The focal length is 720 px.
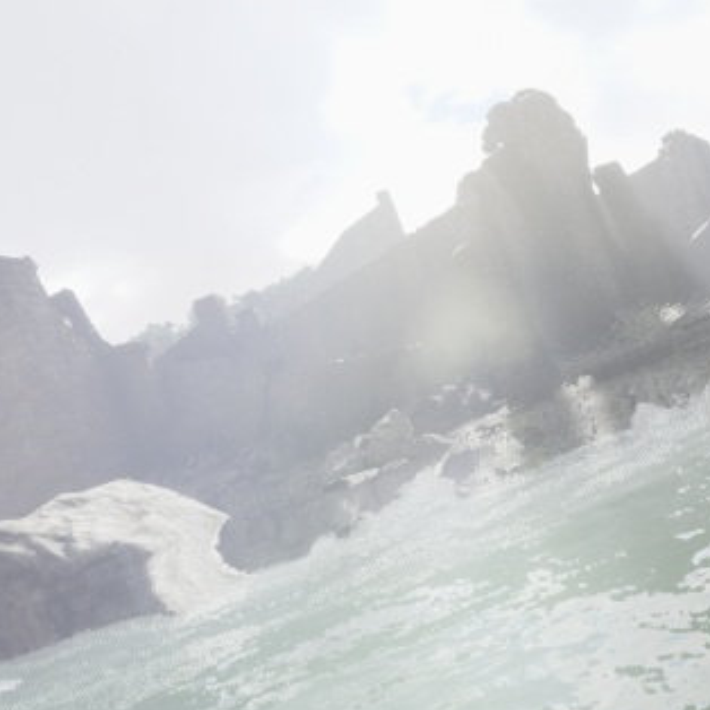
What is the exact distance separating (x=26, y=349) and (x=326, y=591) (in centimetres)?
2219

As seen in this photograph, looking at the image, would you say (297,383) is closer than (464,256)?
No

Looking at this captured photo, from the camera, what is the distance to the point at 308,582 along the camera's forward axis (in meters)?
12.0

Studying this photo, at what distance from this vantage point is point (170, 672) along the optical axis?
11165mm

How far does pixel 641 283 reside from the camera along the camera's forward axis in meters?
23.9

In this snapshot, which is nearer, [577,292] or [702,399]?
[702,399]

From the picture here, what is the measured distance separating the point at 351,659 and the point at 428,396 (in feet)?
37.2

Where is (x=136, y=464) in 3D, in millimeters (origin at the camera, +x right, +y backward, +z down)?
(-8968, -31819, 4756)

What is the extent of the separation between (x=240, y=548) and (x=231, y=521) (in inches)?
46.1

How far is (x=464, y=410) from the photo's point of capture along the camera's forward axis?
17758 mm

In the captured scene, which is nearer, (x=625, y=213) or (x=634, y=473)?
(x=634, y=473)

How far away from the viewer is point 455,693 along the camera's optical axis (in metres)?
6.31

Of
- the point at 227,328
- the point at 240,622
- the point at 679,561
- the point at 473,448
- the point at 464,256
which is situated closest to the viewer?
the point at 679,561

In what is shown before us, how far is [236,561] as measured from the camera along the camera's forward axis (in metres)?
15.7

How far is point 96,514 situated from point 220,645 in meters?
4.44

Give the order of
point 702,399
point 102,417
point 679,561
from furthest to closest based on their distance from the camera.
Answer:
point 102,417
point 702,399
point 679,561

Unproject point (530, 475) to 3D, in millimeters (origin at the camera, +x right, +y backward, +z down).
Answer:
(2976, -11731, 2045)

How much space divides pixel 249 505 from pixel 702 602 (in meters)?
15.7

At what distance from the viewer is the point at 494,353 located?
52.9ft

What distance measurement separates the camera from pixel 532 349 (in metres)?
16.5

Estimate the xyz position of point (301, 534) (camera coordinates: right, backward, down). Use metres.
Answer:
(-1.05, -15.43, 3.86)

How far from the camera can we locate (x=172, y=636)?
12.9 metres

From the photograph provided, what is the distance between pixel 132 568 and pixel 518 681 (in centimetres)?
910
